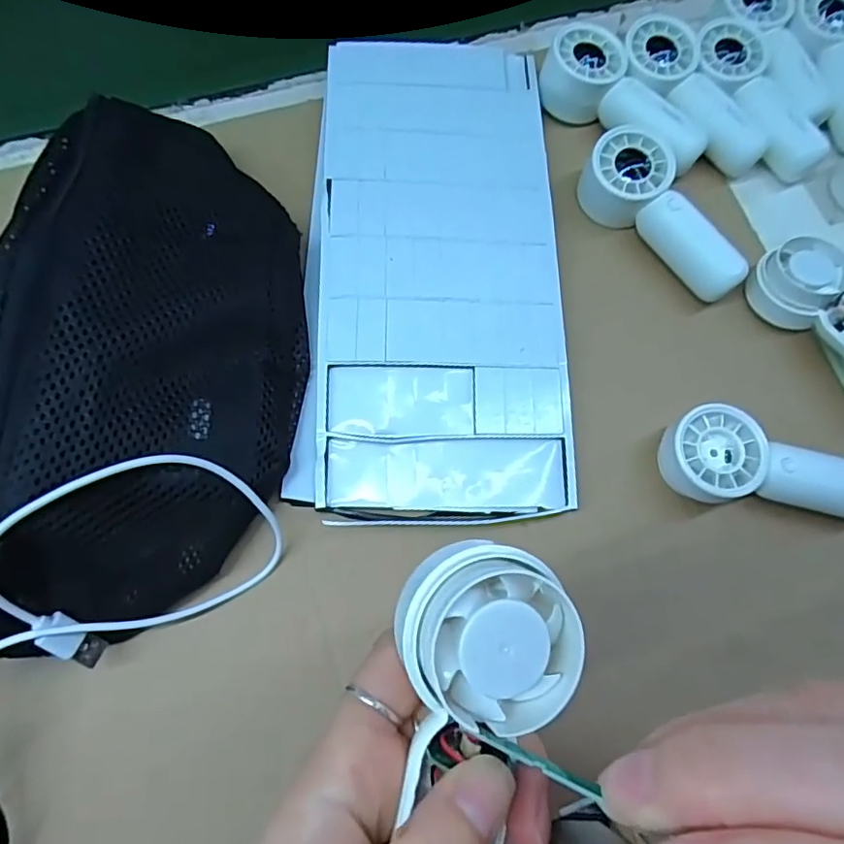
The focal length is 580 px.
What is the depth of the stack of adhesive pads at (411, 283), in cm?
32.6
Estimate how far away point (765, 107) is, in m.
0.353
